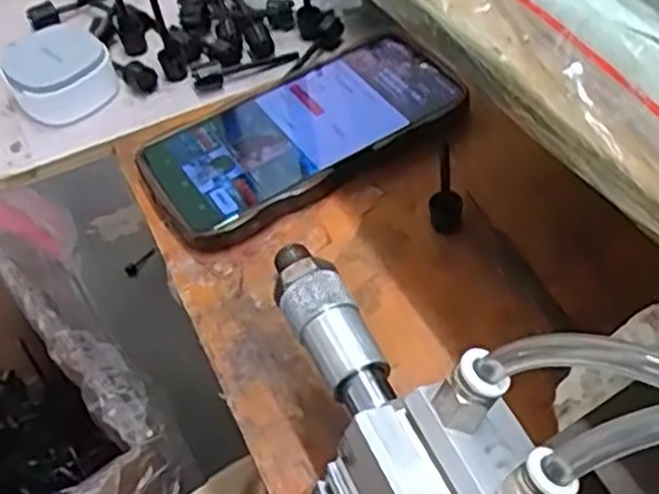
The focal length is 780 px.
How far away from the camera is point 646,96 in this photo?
7.85 inches

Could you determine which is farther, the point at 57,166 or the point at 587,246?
the point at 57,166

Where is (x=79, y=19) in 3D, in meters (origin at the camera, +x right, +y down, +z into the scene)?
(-0.154, -0.140, 0.496)

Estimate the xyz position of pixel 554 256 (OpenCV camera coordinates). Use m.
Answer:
(0.102, 0.004, 0.346)

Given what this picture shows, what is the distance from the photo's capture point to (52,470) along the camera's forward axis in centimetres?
80.3

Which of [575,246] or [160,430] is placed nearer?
[575,246]

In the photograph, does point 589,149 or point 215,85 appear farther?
point 215,85

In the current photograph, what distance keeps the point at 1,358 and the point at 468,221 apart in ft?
2.15

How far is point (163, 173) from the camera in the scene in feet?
1.30

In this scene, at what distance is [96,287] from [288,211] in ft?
3.25

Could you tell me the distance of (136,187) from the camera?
0.41m

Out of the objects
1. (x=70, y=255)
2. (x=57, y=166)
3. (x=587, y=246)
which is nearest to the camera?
(x=587, y=246)

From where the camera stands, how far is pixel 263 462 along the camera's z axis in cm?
30.9

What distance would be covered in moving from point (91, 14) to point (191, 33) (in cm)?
7.0

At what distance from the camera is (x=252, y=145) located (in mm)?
398

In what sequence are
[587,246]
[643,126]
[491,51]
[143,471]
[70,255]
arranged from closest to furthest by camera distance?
[643,126] < [491,51] < [587,246] < [143,471] < [70,255]

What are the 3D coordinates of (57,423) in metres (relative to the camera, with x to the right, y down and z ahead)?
(-0.289, 0.188, 0.842)

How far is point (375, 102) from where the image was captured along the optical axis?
1.349 feet

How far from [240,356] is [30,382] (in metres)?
0.63

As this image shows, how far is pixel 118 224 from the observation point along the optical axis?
1.36 m

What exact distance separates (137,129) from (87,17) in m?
0.11

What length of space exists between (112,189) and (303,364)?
1.07m

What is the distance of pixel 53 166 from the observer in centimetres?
43.6
